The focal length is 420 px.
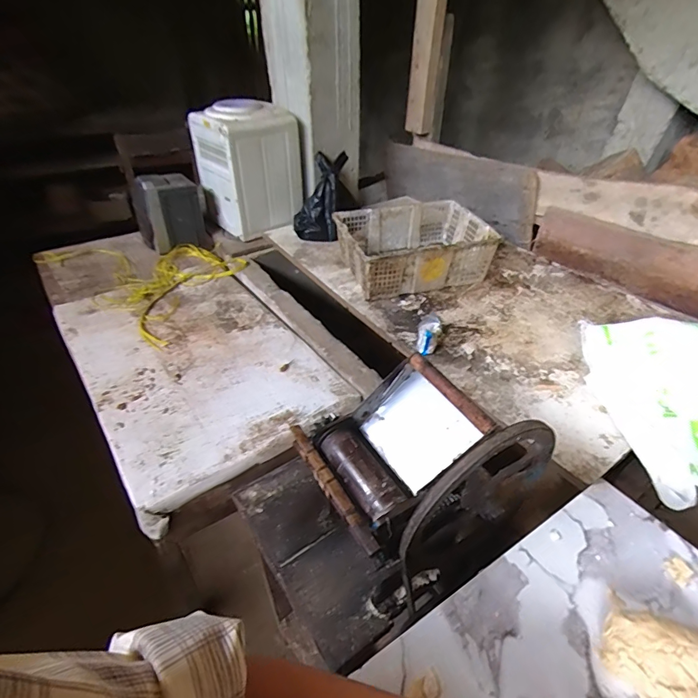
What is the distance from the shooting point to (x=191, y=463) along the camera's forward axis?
0.895 m

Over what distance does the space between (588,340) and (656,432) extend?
0.255 metres

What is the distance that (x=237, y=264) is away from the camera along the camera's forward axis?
1.578 meters

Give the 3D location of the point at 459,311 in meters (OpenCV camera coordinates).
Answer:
(0.339, -0.116, 1.292)

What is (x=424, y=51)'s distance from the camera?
1.681 meters

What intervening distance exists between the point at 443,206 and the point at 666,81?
146.8cm

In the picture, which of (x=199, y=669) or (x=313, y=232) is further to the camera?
(x=313, y=232)

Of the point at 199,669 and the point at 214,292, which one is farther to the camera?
the point at 214,292

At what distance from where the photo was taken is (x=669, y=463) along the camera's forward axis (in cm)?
79.8

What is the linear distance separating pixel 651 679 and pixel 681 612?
0.368ft

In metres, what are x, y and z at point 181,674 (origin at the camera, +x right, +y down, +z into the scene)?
(-0.107, 0.207, 0.268)

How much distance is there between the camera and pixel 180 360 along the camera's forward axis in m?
1.155

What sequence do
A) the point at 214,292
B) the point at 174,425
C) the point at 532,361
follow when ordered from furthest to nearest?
the point at 214,292 → the point at 532,361 → the point at 174,425

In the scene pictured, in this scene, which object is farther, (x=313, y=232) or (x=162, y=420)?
(x=313, y=232)

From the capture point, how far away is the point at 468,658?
1.395 feet

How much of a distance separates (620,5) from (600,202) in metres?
1.357

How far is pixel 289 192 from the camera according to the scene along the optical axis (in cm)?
167.3

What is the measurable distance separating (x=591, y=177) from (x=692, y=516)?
1.023 m

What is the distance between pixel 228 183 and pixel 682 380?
4.963ft

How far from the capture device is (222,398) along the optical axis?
104.4cm

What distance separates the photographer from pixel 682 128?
215.8 centimetres

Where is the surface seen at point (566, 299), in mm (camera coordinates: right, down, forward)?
(694, -159, 1345)

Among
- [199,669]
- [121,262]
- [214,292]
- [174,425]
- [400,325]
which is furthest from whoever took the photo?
[121,262]
